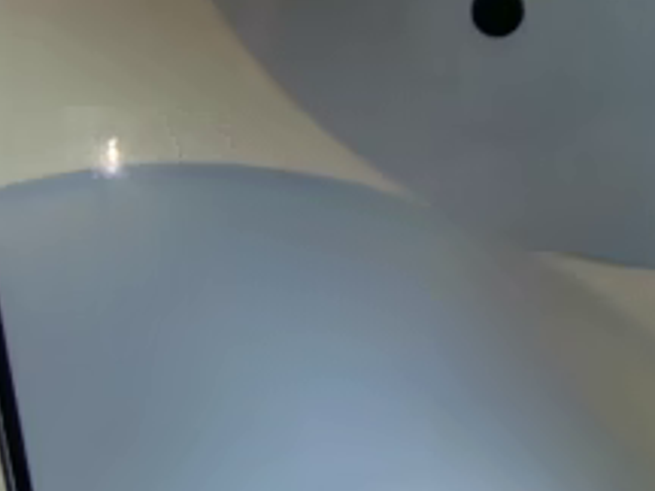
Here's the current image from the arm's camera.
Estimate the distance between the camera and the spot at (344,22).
Roughly 6.7 centimeters.

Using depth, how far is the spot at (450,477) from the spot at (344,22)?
Roughly 3.4 centimeters.

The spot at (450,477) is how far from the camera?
Roughly 7.5 centimeters.

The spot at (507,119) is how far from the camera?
Roughly 6.7 centimeters.

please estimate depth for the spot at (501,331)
Roughly 7.1 centimeters.

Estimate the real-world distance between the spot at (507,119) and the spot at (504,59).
Roughly 0.4 centimeters.

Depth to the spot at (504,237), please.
Roughly 6.9 centimeters.

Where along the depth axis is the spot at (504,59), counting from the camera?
Roughly 6.6 centimeters.

